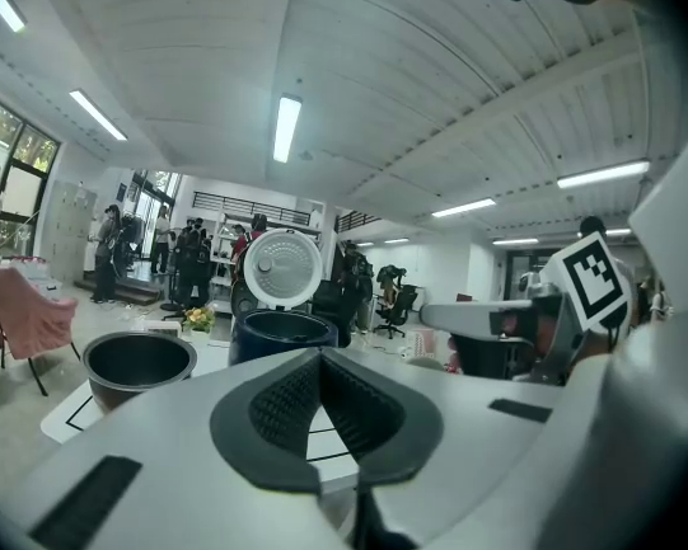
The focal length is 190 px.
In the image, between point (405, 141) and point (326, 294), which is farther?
point (326, 294)

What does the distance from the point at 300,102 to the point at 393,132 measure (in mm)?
1274

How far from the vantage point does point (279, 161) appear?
9.419 ft

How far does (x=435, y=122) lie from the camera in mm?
1705

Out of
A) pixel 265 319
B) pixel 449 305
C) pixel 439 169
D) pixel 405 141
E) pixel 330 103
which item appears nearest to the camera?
pixel 449 305

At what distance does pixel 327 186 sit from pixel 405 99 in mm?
2558

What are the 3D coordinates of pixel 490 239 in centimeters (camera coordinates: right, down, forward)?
(443.9, -98.0, 510.3)

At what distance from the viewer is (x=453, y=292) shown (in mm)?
5019

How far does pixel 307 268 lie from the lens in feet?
2.216

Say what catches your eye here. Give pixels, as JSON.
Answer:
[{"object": "pot", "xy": [139, 365]}]

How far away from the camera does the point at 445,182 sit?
2976 millimetres

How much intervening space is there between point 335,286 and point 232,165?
118.13 inches

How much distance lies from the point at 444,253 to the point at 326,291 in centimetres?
394.6

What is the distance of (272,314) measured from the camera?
0.569 metres

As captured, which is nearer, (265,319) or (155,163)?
(265,319)

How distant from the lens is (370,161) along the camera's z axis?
2.762m

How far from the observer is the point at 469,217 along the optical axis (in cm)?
434.2

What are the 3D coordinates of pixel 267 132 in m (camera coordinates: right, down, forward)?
(-1.001, -1.949, 2.071)
